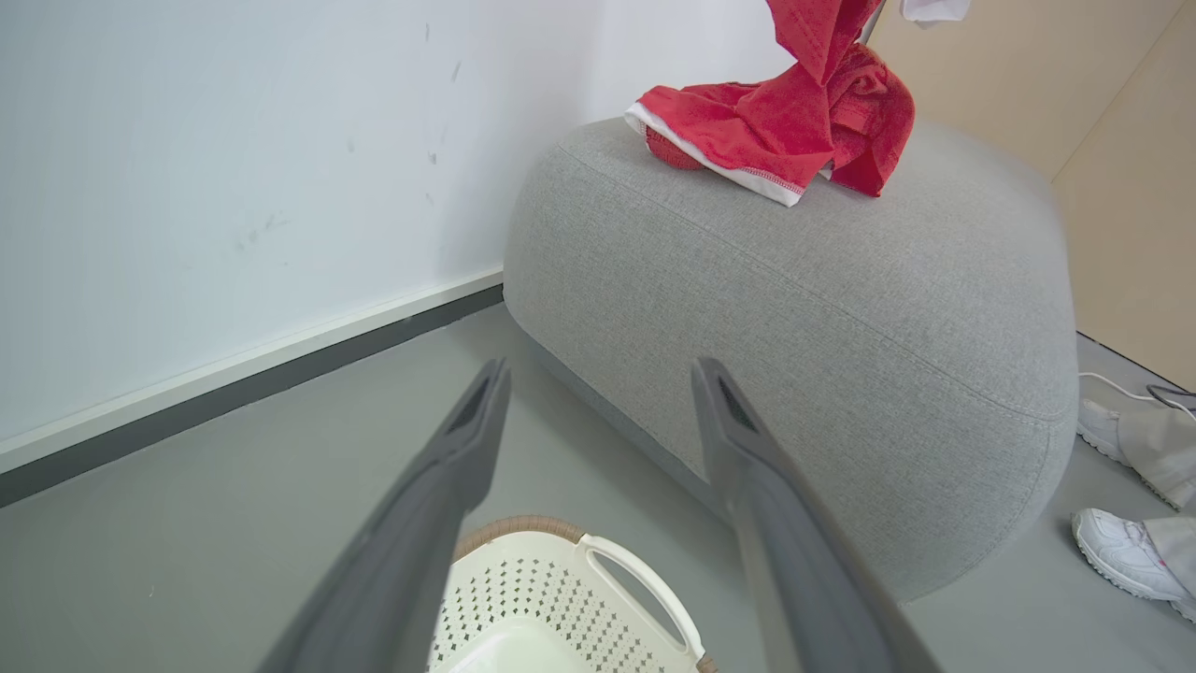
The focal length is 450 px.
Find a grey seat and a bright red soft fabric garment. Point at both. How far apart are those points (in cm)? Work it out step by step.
Grey seat: pixel (878, 307), depth ≈ 33.5 cm
Bright red soft fabric garment: pixel (761, 132), depth ≈ 39.9 cm
Difference in the image plane ≈ 17.6 cm
Depth difference = 39.9 - 33.5 = 6.4 cm
Distance = sqrt(difference in the image plane^2 + depth difference^2) = sqrt(17.6^2 + 6.4^2) = 18.7 cm
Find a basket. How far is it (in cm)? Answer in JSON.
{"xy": [537, 610], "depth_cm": 40.9}
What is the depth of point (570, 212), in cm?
44.2
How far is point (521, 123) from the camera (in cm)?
57.3
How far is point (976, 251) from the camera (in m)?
0.399
